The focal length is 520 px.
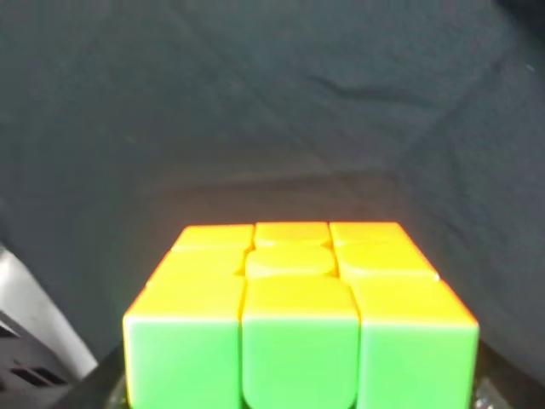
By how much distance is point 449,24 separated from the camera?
27.1 cm

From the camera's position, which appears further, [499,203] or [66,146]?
[66,146]

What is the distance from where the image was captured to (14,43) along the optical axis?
0.381 metres

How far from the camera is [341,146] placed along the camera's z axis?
293mm

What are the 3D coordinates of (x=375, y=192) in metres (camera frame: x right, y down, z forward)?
(0.056, -0.007, 0.285)

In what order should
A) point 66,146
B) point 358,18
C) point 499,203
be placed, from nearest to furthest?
1. point 499,203
2. point 358,18
3. point 66,146

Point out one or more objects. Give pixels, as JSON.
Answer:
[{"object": "cube", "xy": [298, 324]}]

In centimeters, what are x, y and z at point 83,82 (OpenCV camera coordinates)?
(-13.1, -8.5, 35.8)

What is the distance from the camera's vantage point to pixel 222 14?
1.044 feet

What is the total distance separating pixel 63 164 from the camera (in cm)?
36.7

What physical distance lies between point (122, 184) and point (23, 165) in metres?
0.088

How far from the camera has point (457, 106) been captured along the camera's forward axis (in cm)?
26.9

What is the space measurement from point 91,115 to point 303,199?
16.3cm

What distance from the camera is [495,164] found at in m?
0.263

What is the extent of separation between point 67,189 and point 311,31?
200 mm

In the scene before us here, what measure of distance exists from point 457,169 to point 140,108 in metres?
0.201

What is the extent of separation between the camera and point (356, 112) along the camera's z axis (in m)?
0.289

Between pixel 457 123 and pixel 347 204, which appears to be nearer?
pixel 457 123
